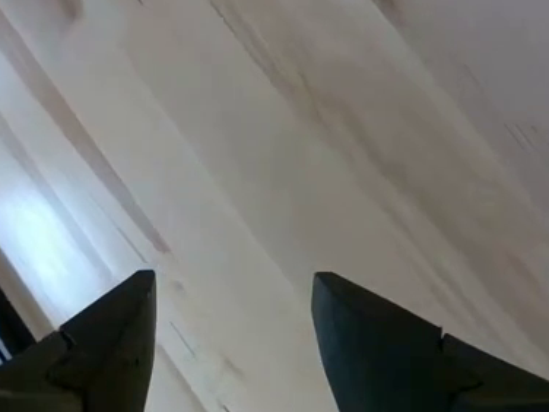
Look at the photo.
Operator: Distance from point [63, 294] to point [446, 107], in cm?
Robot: 22.3 centimetres.
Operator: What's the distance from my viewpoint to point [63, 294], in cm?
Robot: 26.5 centimetres.
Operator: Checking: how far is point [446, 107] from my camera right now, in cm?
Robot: 16.4 centimetres.
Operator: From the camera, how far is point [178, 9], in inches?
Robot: 7.5 inches.
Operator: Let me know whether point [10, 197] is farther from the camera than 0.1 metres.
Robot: Yes.
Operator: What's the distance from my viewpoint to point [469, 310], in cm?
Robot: 17.9 centimetres.
